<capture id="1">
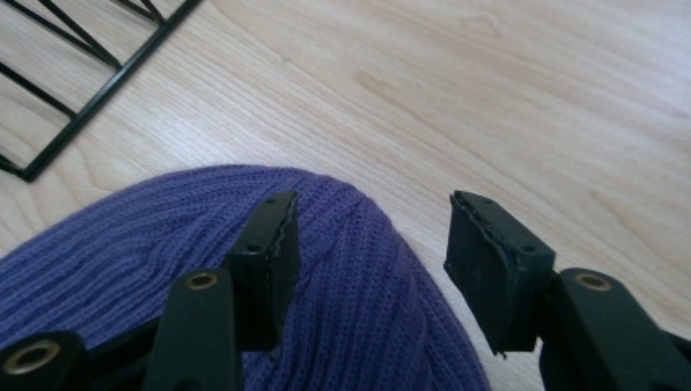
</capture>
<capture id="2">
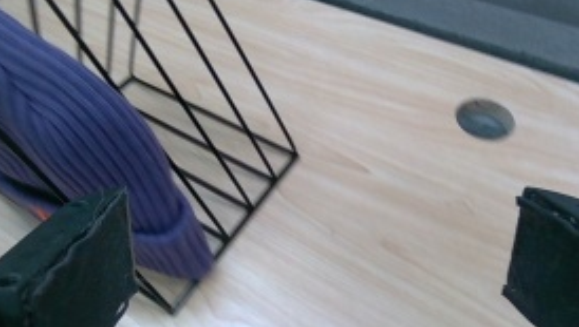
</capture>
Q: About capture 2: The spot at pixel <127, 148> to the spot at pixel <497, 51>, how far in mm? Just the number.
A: 1328
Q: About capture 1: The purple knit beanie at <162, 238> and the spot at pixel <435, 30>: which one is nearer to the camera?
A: purple knit beanie at <162, 238>
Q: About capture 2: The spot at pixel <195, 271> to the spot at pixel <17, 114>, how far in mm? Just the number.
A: 140
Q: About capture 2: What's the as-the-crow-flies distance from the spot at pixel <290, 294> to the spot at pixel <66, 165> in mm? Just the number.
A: 163
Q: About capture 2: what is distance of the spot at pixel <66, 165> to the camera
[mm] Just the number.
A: 235
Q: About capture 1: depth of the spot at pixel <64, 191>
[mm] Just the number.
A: 154
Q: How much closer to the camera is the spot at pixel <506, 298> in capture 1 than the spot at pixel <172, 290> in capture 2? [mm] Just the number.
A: 239
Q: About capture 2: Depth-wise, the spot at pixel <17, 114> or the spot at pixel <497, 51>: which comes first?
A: spot at pixel <17, 114>
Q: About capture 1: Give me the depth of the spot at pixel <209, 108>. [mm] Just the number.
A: 166
